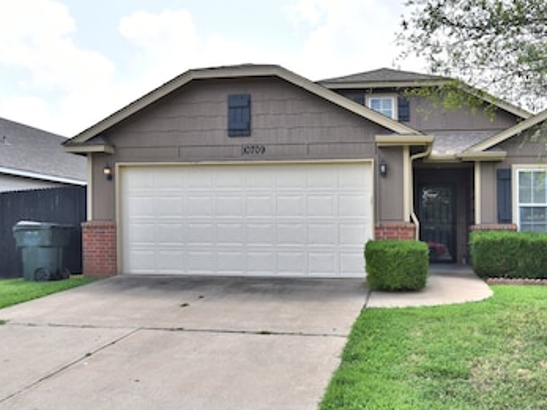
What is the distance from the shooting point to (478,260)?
29.9 feet

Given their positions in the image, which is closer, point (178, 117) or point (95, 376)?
point (95, 376)

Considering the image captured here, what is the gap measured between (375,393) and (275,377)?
954mm

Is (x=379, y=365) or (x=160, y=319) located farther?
(x=160, y=319)

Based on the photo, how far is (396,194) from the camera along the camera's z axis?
871 cm

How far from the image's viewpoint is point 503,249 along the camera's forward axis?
885cm

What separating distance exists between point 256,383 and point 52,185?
58.1 ft

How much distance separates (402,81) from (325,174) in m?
6.01

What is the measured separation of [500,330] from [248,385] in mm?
3057

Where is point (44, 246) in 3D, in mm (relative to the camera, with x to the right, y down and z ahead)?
(-4376, 851, 10072)

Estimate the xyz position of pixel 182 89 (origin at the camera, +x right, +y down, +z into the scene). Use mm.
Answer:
(-1737, -2299, 9928)

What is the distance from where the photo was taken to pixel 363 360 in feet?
13.9

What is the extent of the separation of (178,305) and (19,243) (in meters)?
4.70

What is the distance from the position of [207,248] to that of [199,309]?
3045mm

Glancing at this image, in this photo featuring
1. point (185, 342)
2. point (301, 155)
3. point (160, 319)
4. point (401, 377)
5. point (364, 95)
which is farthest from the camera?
point (364, 95)

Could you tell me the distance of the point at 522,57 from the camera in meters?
4.67

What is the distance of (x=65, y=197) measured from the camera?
11.2 metres

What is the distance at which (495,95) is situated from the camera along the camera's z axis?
5282mm

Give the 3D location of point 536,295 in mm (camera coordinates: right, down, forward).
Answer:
(4361, 1497, 7023)

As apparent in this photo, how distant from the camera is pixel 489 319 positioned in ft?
18.1

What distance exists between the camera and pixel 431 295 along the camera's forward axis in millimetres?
7187

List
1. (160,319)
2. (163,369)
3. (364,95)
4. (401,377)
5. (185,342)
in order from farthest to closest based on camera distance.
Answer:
(364,95), (160,319), (185,342), (163,369), (401,377)

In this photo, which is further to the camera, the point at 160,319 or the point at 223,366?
the point at 160,319
